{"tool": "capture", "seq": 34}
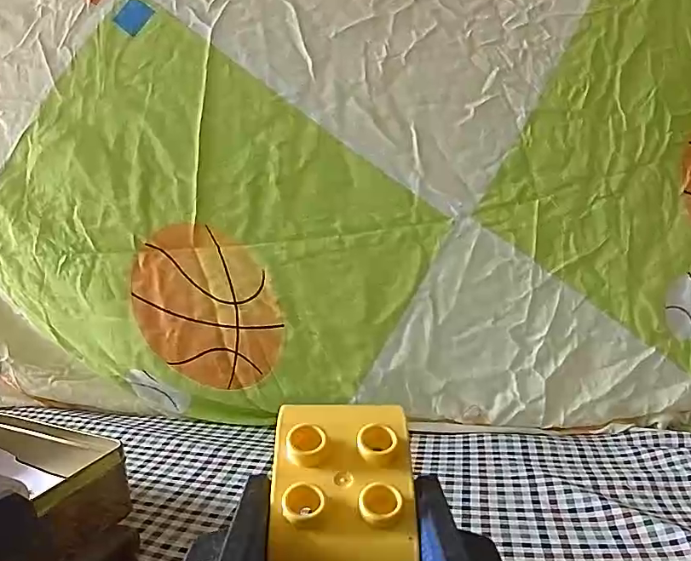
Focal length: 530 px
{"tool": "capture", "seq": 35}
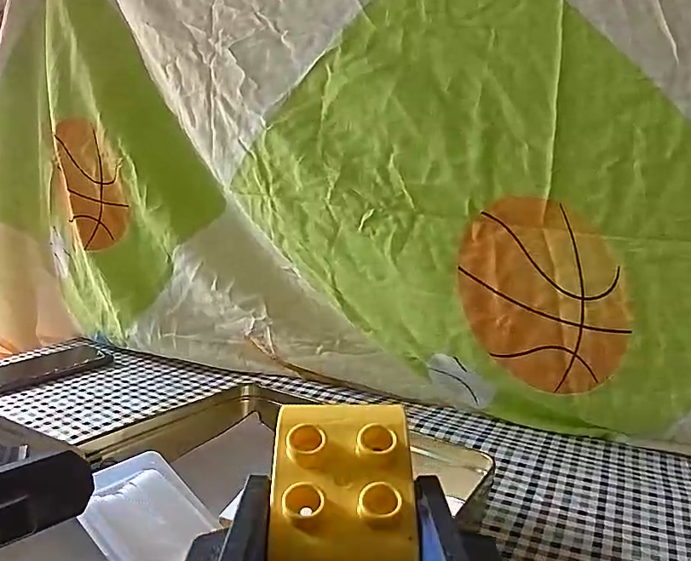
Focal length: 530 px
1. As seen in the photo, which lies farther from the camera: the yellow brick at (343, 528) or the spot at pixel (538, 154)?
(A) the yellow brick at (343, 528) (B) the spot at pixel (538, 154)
(B)
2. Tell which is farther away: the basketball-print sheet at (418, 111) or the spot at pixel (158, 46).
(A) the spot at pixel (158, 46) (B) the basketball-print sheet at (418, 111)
(A)
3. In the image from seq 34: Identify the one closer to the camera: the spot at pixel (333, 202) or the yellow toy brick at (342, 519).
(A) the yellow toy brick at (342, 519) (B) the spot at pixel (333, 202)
(A)
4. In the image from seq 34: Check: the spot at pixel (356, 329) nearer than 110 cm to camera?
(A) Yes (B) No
(A)
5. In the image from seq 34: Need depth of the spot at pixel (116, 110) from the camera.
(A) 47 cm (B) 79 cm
(A)
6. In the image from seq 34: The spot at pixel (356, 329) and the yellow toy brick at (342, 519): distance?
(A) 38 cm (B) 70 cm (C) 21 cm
(A)
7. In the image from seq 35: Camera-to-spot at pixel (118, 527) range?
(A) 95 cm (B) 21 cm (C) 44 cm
(B)
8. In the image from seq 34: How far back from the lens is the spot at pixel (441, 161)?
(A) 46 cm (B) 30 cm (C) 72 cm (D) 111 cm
(A)
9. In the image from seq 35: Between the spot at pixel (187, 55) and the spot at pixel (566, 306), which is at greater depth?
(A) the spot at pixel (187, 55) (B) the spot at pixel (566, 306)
(A)
